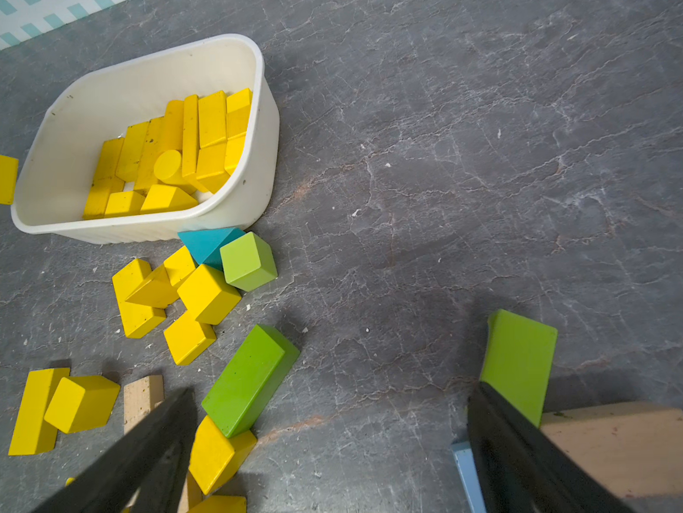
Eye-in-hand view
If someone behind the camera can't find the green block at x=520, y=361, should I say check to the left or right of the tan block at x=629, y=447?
Left
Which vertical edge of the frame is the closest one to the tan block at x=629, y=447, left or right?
Right
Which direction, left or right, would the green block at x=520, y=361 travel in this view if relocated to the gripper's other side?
Left
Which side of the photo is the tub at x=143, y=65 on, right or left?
Left
